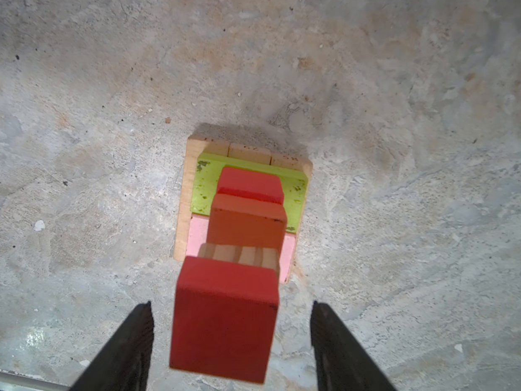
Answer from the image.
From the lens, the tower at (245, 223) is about 0.107 metres away.
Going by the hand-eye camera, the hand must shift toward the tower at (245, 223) up.
